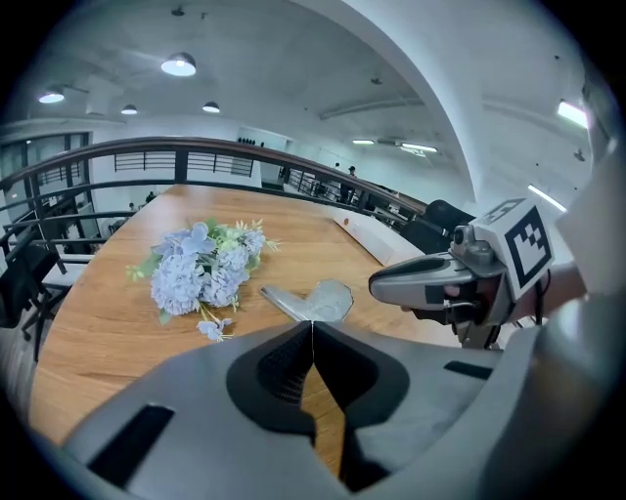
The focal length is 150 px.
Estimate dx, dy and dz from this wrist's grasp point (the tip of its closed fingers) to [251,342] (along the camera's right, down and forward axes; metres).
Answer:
(-0.041, -0.002, -0.038)

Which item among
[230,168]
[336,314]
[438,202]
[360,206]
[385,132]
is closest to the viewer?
[336,314]

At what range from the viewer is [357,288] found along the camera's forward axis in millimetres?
290

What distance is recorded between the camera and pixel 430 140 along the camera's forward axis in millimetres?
3112

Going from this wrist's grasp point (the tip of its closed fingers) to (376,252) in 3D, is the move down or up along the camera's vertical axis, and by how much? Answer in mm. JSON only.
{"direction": "up", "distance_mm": 45}

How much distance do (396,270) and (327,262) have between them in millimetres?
192

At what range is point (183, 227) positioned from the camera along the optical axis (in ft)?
0.92

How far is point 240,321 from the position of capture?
0.16 metres

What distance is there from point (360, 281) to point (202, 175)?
6.80 m

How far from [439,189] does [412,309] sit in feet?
19.65

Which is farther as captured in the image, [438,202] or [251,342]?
[438,202]

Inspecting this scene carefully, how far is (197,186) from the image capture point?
54.9 centimetres

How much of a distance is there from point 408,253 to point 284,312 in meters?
0.44

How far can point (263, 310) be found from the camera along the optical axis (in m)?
0.19

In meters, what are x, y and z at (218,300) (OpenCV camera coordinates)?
(-0.098, 0.053, 0.137)

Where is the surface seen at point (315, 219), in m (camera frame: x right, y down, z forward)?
(0.016, -0.125, 0.594)

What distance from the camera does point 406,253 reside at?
16.88 inches

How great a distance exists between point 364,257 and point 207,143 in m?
0.87

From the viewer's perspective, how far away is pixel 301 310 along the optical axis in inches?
7.36

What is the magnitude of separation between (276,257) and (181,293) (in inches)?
7.87

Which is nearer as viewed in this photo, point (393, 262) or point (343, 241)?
point (393, 262)

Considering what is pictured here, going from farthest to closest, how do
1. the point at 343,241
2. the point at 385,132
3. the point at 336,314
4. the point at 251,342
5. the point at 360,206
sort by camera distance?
1. the point at 385,132
2. the point at 360,206
3. the point at 343,241
4. the point at 336,314
5. the point at 251,342

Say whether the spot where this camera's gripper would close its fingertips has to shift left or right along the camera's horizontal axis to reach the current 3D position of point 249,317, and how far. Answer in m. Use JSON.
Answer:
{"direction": "left", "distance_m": 0.085}

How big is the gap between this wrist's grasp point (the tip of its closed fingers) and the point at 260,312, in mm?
107

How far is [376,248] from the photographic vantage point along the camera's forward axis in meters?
0.44

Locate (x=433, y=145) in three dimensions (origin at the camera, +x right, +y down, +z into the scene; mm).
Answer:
(3618, -3086, 3092)

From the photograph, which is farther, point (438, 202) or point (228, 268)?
point (438, 202)
